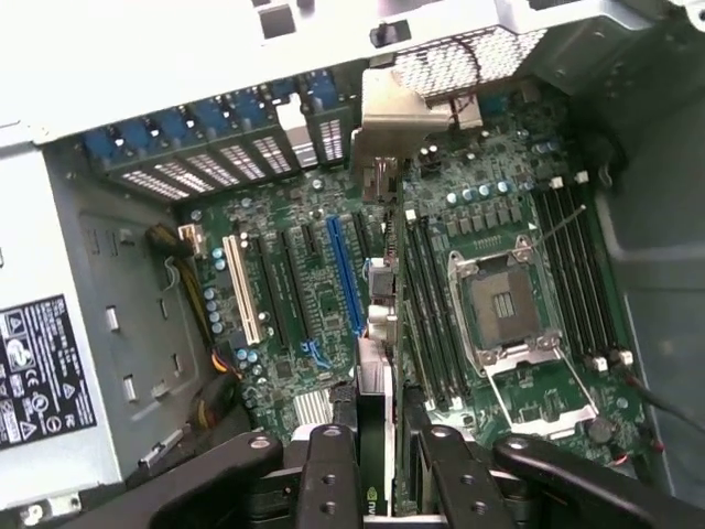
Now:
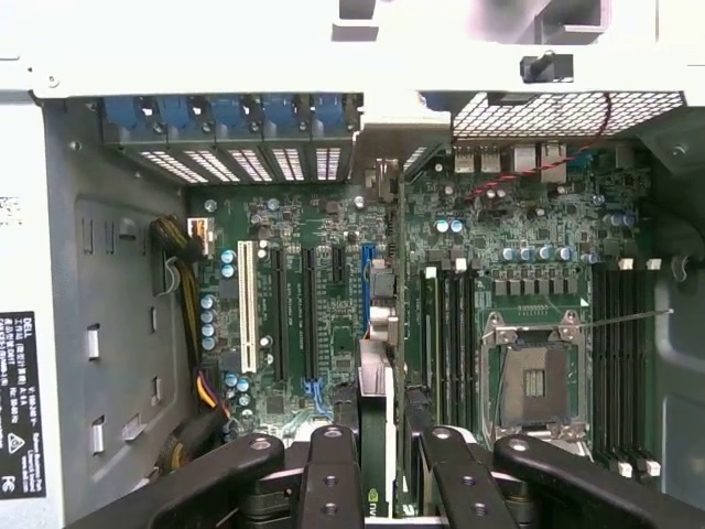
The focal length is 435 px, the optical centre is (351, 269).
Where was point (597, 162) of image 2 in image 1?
[514, 103]
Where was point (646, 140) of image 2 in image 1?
[538, 72]
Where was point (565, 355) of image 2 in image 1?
[525, 275]
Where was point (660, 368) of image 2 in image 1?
[615, 269]
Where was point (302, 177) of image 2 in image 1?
[263, 174]
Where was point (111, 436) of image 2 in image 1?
[143, 393]
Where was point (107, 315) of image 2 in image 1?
[121, 300]
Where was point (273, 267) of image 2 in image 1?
[256, 253]
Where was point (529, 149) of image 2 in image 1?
[444, 105]
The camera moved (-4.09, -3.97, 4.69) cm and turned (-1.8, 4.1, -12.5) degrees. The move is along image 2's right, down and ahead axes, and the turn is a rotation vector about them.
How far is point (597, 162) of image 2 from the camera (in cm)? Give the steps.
Same point in image 1: (514, 103)
Lens distortion: small
With the camera's turn undone = (514, 103) rotated by (1.8, -4.1, 12.5) degrees = (514, 127)
Disparity in x = 514 - 597 = -83 px
Pixels from centre = 514 - 351 = 163 px
Depth = (focal length · move right - pixels from centre · move ahead) / disparity = (435 · (-4.09) - 163 · 4.69) / (-83) = (-1779.15 - 764.47) / (-83) = -2543.62 / (-83) = 30.6 cm
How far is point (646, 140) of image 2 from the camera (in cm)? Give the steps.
Same point in image 1: (538, 72)
Lens distortion: small
With the camera's turn undone = (538, 72) rotated by (1.8, -4.1, 12.5) degrees = (543, 103)
Disparity in x = 543 - 646 = -103 px
Pixels from centre = 543 - 351 = 192 px
Depth = (focal length · move right - pixels from centre · move ahead) / disparity = (435 · (-4.09) - 192 · 4.69) / (-103) = (-1779.15 - 900.48) / (-103) = -2679.63 / (-103) = 26.0 cm
